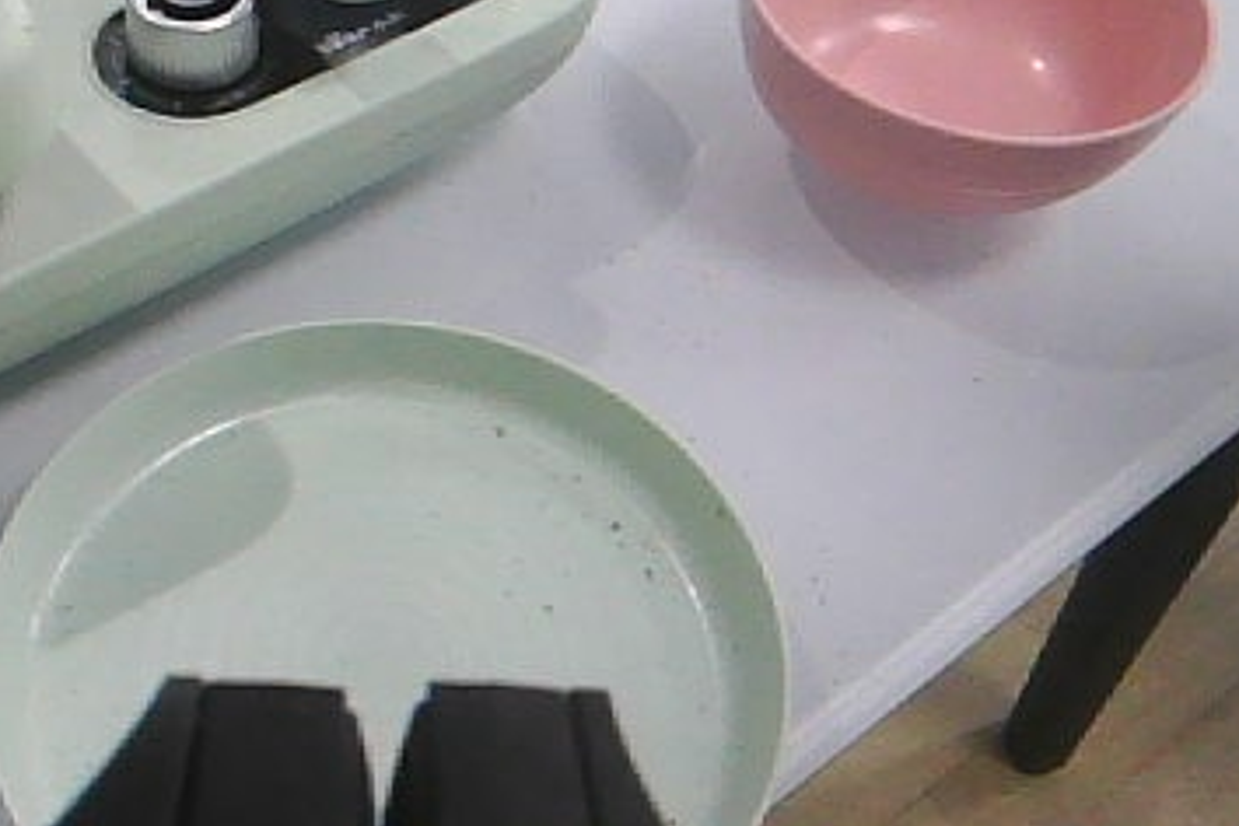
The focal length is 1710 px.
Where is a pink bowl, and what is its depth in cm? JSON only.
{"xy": [971, 36], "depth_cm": 55.0}
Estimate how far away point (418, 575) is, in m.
0.420
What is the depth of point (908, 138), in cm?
46.2
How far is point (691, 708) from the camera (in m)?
0.402
